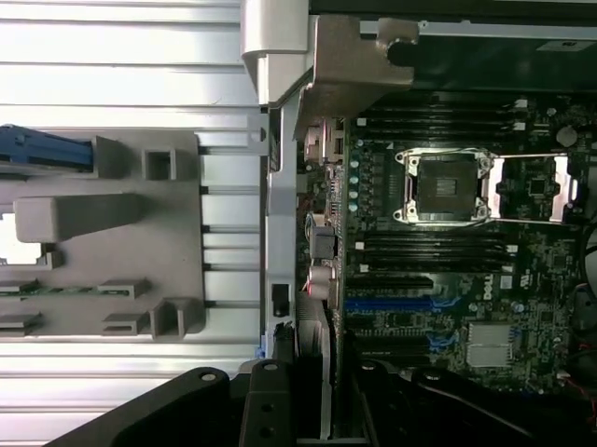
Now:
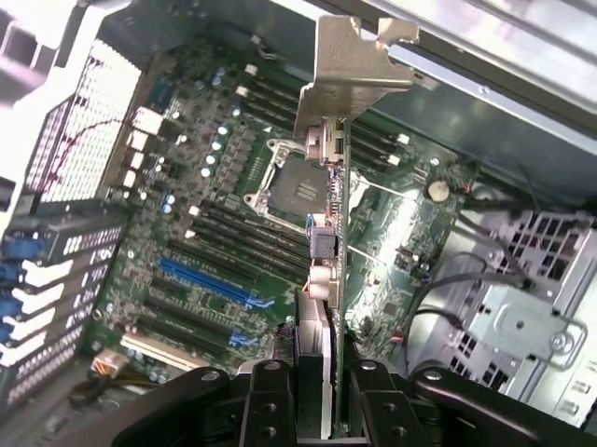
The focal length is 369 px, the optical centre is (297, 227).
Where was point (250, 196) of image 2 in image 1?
[398, 212]
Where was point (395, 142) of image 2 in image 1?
[513, 109]
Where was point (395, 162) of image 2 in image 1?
[522, 127]
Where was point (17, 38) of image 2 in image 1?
[152, 160]
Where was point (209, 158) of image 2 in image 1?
[351, 194]
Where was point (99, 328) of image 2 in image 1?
hidden
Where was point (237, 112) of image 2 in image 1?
[360, 142]
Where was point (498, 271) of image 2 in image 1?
out of view
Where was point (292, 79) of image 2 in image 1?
[395, 92]
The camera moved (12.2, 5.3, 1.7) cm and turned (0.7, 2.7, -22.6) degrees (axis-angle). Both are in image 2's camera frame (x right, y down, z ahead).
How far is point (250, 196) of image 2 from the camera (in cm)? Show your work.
In image 1: (398, 212)
Lens distortion: small
Corrected for the turn = (398, 212) rotated by (-0.7, -2.7, 22.6) degrees = (377, 253)
Parallax in x = 377 - 250 = 127 px
Pixels from centre = 377 - 297 = 80 px
Depth = (focal length * move right - pixels from centre * move ahead) / parallax = (369 * 12.2 - 80 * 1.7) / 127 = (4501.8 - 136) / 127 = 4365.8 / 127 = 34.4 cm
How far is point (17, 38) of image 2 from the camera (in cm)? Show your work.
In image 1: (152, 160)
Lens distortion: small
Corrected for the turn = (152, 160) rotated by (-0.7, -2.7, 22.6) degrees = (169, 109)
Parallax in x = 169 - 17 = 152 px
Pixels from centre = 169 - 297 = -128 px
Depth = (focal length * move right - pixels from centre * move ahead) / parallax = (369 * 12.2 - (-128) * 1.7) / 152 = (4501.8 - (-217.6)) / 152 = 4719.4 / 152 = 31.0 cm
